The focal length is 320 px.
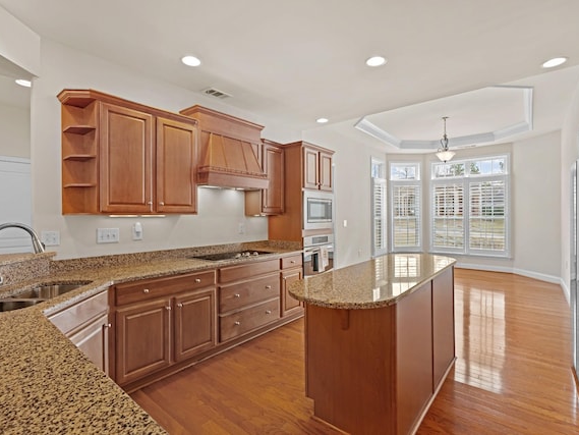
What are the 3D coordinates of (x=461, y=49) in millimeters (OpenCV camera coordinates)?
(1430, -1399, 2677)

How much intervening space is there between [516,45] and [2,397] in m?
3.65

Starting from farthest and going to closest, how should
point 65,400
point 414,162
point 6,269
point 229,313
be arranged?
point 414,162
point 229,313
point 6,269
point 65,400

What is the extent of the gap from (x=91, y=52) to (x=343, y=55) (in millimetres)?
2187

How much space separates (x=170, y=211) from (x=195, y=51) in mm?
1428

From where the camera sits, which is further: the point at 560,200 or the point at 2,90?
the point at 560,200

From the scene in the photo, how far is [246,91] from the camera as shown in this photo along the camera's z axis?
11.6ft

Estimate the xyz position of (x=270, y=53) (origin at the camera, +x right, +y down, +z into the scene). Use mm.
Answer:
(-170, -1414, 2737)

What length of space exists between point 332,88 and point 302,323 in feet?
9.27

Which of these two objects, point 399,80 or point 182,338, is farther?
point 399,80

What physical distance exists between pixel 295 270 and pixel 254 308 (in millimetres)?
819

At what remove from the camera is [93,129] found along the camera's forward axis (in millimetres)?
2509

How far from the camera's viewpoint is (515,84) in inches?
161

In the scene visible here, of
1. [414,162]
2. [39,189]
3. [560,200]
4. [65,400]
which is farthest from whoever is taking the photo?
[414,162]

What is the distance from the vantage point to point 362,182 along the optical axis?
6.86m

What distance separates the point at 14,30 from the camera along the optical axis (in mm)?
2233

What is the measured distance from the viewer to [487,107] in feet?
16.9

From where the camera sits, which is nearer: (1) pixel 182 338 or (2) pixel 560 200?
(1) pixel 182 338

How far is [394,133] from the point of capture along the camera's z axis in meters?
6.88

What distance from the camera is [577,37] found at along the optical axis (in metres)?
2.52

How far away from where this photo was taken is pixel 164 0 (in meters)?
2.07

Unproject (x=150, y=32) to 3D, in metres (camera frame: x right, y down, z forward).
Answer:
(-1.08, -1.43, 2.42)

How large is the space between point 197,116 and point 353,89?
1701 mm
